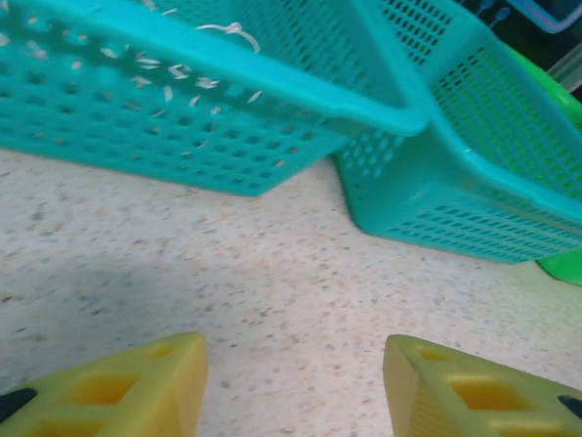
lens-to-pixel (352, 347) distance: 21.2 cm.
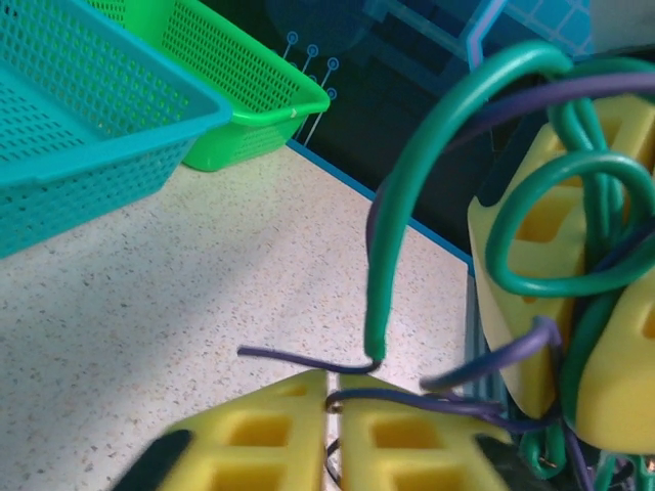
lens-to-pixel (126, 192) distance: 32.8 cm.
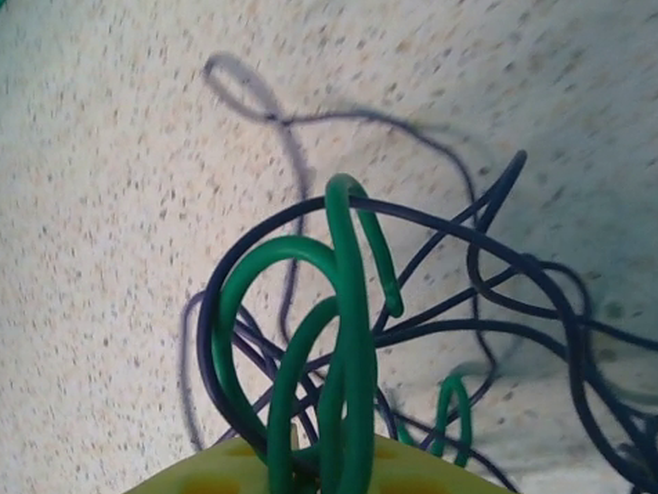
lens-to-pixel (525, 277) distance: 13.0 cm.
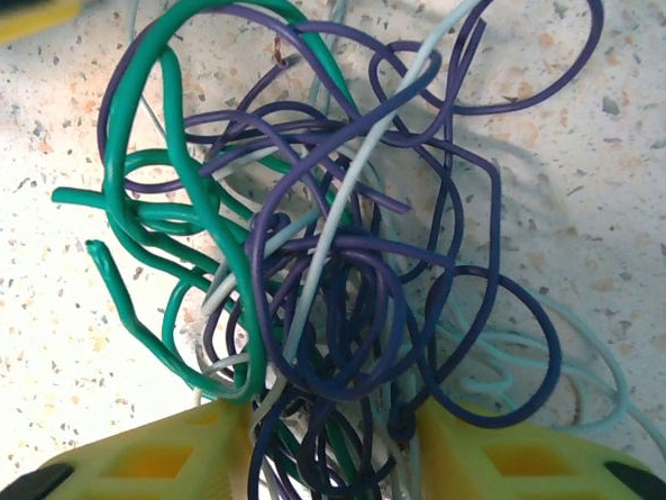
lens-to-pixel (49, 209) distance: 12.8 cm.
